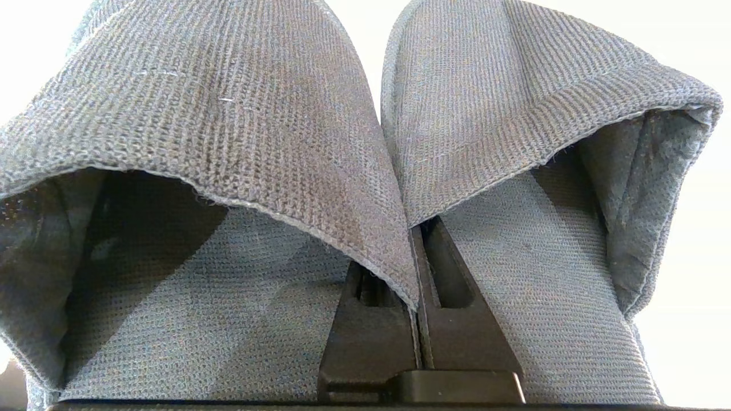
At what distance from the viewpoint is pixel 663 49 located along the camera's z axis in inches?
20.34

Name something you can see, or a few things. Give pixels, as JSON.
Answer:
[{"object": "slippers", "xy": [365, 142]}]

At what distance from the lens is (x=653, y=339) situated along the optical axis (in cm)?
57.8
